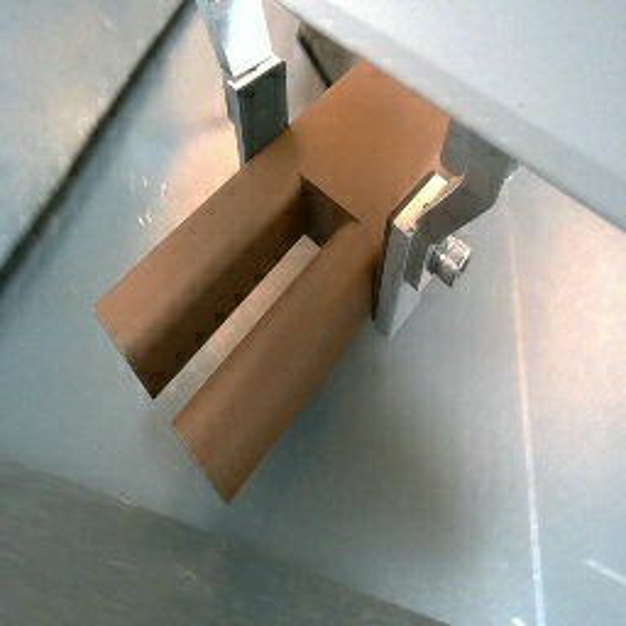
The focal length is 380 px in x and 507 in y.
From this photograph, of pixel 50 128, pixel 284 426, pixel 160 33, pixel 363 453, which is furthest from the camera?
pixel 160 33

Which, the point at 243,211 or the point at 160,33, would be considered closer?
the point at 243,211

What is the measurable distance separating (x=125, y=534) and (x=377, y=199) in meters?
0.123

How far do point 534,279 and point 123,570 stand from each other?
0.192 m

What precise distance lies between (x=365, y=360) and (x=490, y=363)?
0.177 ft

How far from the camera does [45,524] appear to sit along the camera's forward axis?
0.395ft

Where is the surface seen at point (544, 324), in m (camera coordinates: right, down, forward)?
(0.109, 0.004, 0.172)

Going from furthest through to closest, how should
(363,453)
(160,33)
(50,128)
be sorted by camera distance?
(160,33) → (50,128) → (363,453)

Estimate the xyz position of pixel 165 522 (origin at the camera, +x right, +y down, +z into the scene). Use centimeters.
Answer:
(-5.0, 5.5, 13.4)

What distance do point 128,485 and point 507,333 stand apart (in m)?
0.168

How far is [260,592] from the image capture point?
0.113 m

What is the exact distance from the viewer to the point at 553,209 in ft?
0.668

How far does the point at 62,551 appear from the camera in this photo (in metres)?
0.112

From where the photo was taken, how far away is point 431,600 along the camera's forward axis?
0.127m

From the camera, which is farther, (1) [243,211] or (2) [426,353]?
(2) [426,353]

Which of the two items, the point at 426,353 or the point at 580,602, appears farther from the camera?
the point at 426,353

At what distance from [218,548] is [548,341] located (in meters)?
0.152

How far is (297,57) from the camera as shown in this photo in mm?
280

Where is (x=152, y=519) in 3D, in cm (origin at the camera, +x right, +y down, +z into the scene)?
(-5.3, 5.4, 13.2)

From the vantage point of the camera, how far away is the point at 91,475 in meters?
0.150

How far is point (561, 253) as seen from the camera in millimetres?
190

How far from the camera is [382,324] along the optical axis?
142 mm

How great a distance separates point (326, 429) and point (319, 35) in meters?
0.182
